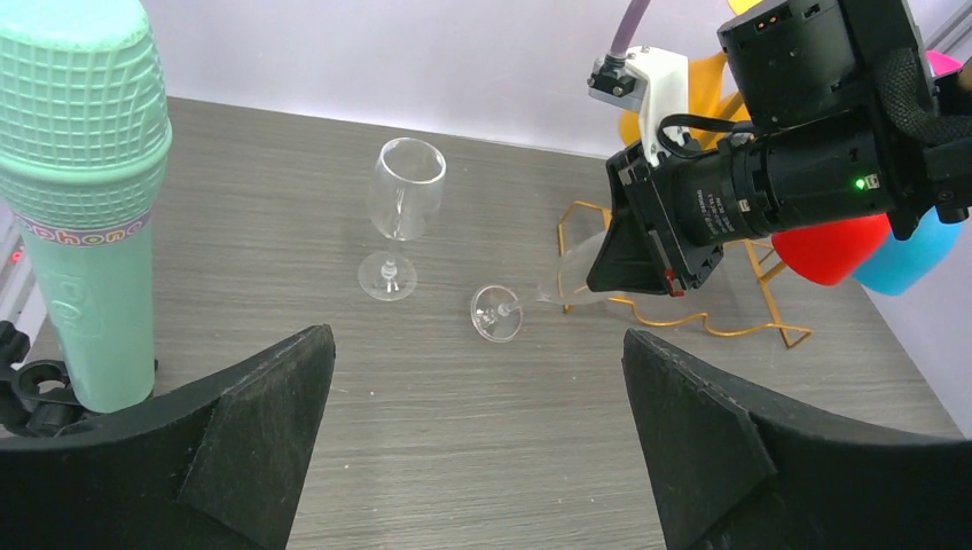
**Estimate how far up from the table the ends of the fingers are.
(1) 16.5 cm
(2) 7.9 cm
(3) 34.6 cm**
(3)

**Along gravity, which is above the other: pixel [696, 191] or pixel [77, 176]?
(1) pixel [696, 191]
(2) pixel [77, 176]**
(2)

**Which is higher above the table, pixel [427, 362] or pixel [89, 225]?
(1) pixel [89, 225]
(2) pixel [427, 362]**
(1)

